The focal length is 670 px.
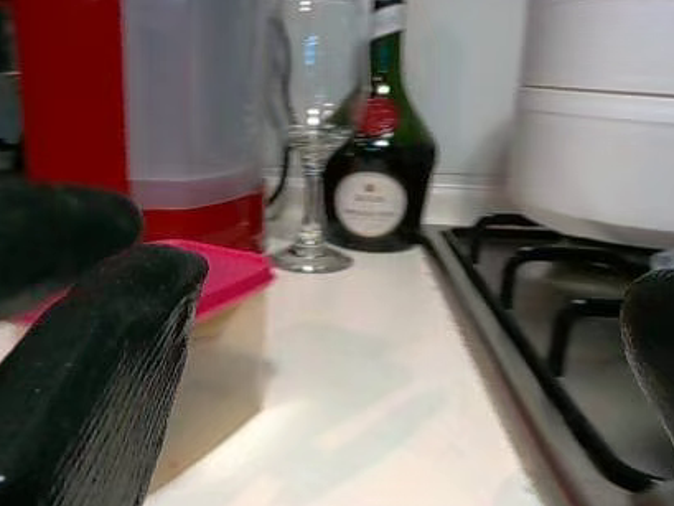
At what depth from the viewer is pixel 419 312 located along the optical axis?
1.350 feet

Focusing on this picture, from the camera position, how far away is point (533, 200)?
17.66 inches

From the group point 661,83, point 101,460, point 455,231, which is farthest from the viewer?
point 455,231

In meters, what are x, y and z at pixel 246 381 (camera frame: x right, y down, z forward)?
(-0.036, 0.052, 0.272)

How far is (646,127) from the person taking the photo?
1.255 feet

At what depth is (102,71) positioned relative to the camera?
399 millimetres

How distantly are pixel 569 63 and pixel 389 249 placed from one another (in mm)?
206

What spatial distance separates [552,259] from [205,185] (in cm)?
22.6

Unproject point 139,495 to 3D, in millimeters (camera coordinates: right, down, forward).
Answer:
(-24, 29, 82)

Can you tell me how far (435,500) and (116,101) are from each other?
11.79 inches

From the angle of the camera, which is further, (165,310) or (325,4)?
(325,4)

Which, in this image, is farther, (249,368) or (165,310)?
(249,368)

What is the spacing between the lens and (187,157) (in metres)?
0.423

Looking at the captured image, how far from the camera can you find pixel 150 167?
41.7 centimetres

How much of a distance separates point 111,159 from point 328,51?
0.566ft

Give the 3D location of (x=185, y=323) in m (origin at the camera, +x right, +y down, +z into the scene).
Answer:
(-0.020, 0.009, 0.091)

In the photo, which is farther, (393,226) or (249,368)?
(393,226)

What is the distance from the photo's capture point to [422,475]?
0.243m

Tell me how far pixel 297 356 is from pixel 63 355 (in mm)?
275

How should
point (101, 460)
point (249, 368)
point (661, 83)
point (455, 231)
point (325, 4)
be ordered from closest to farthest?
point (101, 460), point (249, 368), point (661, 83), point (325, 4), point (455, 231)

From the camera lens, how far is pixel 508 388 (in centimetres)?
29.9

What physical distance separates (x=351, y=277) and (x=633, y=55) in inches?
9.18

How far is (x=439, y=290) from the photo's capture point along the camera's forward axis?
45.4cm
